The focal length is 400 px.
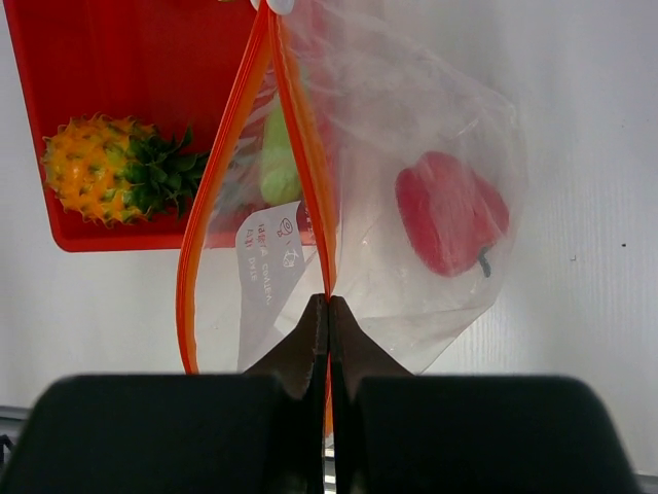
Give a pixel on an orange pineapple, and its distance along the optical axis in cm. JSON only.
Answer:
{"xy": [108, 184], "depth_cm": 33.6}

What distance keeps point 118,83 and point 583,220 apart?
1.526 ft

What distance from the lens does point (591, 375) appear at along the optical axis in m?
0.338

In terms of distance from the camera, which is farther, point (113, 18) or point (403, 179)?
point (113, 18)

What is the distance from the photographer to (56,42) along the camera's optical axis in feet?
1.253

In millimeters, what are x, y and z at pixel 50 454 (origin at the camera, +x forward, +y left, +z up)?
(30, 22, -15)

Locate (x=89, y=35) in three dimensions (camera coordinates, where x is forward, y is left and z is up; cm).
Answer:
(41.4, 25.3, 22.5)

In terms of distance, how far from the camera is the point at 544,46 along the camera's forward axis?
304 mm

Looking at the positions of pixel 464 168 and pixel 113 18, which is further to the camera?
pixel 113 18

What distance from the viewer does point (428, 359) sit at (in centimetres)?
38.0

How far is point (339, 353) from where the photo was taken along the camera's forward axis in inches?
3.57

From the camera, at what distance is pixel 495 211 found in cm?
33.8

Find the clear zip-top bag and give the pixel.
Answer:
(411, 154)

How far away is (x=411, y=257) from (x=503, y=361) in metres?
0.123

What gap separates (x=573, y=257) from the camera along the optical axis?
1.070 ft

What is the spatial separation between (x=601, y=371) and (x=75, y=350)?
1.949 feet

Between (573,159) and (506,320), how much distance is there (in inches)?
5.63

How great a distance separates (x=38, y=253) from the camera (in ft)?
1.663

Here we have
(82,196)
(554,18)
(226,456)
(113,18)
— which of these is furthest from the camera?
(113,18)
